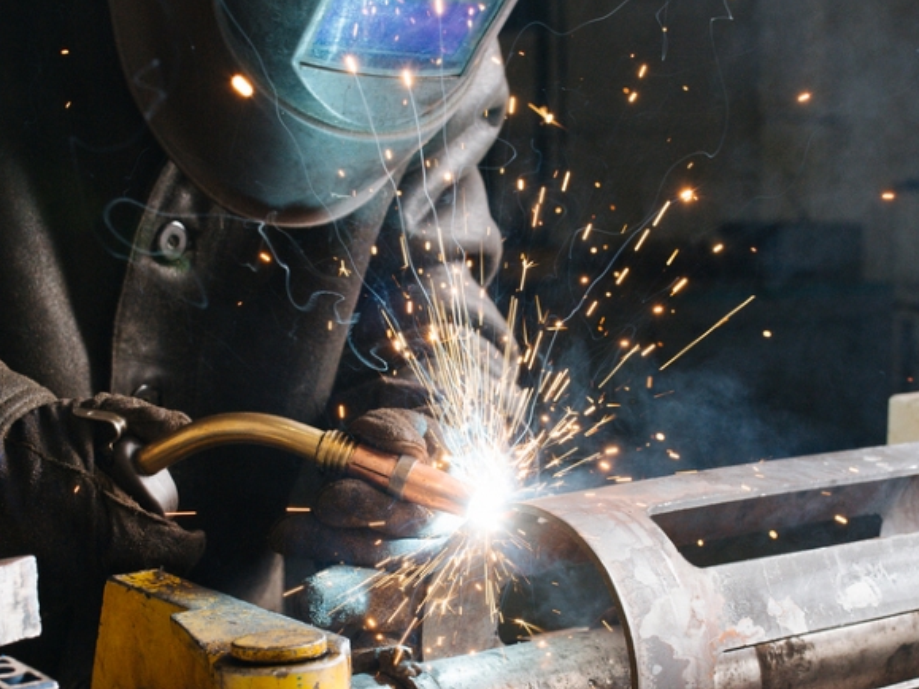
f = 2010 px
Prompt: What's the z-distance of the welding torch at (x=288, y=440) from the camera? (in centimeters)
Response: 111.5 cm from the camera.

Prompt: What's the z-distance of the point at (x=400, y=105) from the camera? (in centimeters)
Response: 126.2 cm from the camera.

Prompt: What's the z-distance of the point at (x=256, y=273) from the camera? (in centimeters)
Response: 141.2 cm from the camera.

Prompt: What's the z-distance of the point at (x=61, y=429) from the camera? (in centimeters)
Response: 114.2 cm from the camera.

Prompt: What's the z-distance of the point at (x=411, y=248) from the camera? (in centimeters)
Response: 153.1 cm from the camera.

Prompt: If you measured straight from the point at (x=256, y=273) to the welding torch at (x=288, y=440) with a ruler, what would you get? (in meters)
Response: They're about 0.321 m apart.

